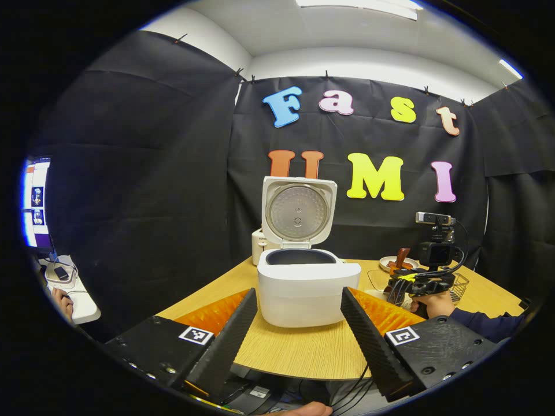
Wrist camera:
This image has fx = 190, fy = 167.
Report the depth value at the white rice cooker seen at 298,289.
11.9 in.
How far is the spot at pixel 376,239 located from the white rice cooker seen at 298,289?
29.2 in.
Estimate the distance between the camera and the spot at pixel 287,164.
38.3 in.
If I'm looking through this camera, how far away is the spot at pixel 376,239?
33.9 in.
Checking: how far is the spot at pixel 196,136 from my camera right now?
32.1 in.
Is the spot at pixel 320,314 farther from the camera than the spot at pixel 369,100? True or false?
False.
Depth estimate for the spot at pixel 223,145, please.
37.9 in.
